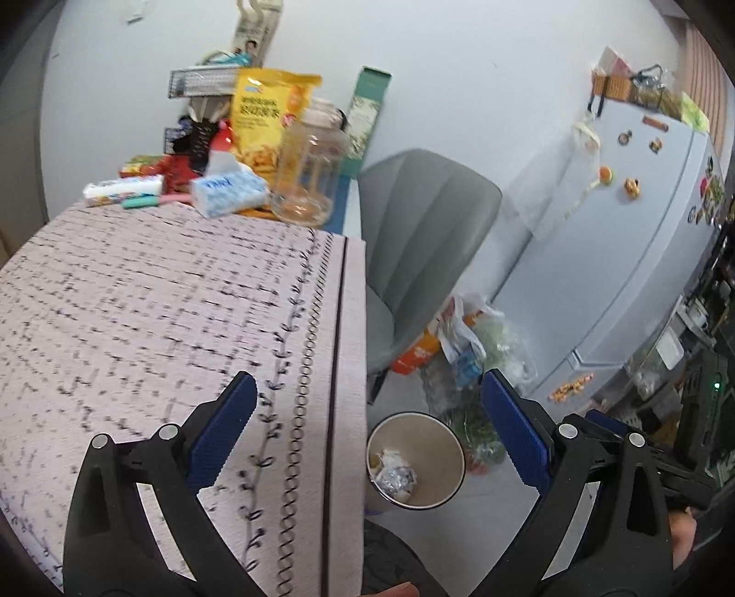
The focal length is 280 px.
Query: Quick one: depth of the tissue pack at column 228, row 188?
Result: 17.0 inches
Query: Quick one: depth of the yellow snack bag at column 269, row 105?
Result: 19.8 inches
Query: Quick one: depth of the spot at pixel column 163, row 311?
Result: 10.4 inches
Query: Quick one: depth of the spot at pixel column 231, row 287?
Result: 13.0 inches
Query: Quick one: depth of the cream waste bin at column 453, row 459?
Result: 22.8 inches
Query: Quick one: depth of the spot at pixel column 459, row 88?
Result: 27.2 inches
